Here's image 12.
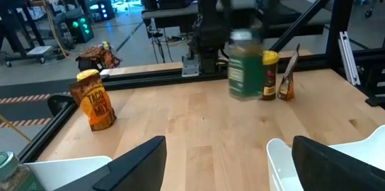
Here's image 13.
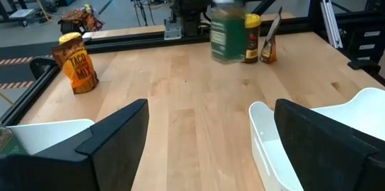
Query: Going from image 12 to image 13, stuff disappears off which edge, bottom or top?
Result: top
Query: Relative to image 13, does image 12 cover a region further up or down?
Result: up
